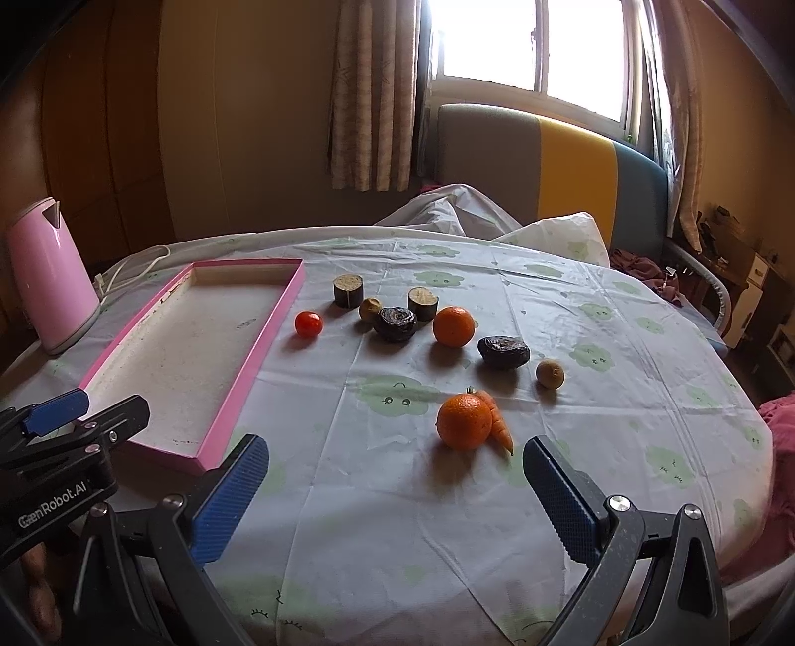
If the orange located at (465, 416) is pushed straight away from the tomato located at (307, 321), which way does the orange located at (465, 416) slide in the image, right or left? right
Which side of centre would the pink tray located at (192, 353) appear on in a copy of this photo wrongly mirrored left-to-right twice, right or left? left
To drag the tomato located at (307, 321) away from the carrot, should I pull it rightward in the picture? no
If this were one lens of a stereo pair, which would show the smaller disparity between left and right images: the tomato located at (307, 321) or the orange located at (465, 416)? the tomato
